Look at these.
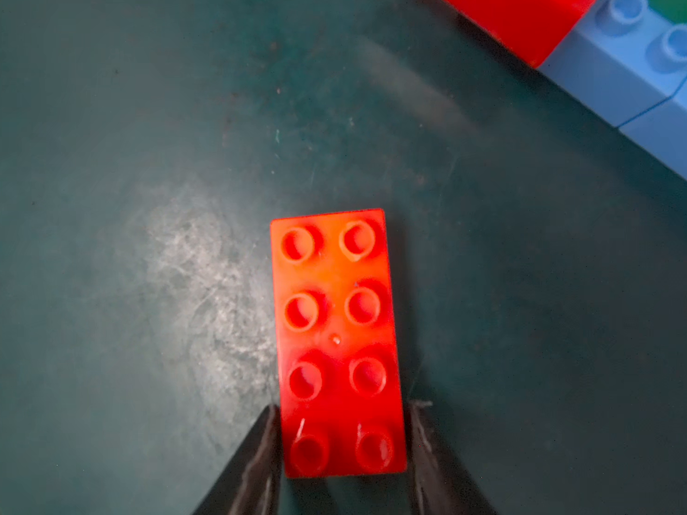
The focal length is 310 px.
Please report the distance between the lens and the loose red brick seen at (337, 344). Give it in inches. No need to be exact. Close to 3 inches.
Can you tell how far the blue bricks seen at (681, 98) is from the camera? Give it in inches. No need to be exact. The blue bricks seen at (681, 98) sits about 3 inches away.
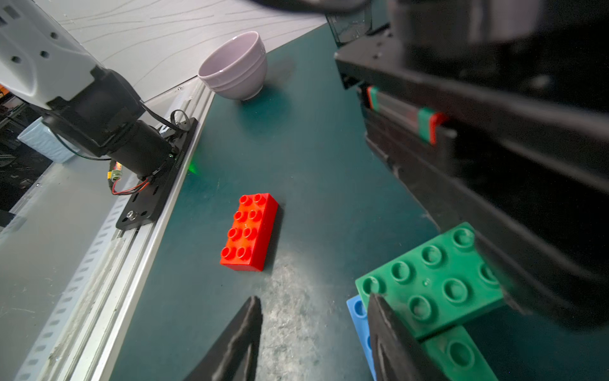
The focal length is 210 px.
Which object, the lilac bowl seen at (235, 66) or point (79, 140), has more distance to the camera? The lilac bowl seen at (235, 66) is further.
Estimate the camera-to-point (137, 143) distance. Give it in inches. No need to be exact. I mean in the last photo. Close to 11 inches.
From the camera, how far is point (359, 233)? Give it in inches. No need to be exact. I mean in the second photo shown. 7 inches, roughly.
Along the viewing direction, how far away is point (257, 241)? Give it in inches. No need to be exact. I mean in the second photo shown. It's about 7 inches away.
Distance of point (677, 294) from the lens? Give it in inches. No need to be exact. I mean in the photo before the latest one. It's roughly 4 inches from the lens.
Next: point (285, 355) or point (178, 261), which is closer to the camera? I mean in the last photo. Point (285, 355) is nearer.
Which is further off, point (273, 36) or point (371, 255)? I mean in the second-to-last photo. My answer is point (273, 36).
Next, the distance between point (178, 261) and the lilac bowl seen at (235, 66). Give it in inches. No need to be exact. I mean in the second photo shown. roughly 10 inches
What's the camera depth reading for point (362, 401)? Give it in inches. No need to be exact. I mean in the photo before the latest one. It's roughly 3 inches from the lens.
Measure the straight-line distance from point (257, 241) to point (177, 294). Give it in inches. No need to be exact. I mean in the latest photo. My estimate is 4 inches.
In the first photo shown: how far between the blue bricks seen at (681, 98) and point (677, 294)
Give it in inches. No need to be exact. 2 inches or so.
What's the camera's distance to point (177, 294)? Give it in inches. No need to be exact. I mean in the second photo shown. Around 8 inches.
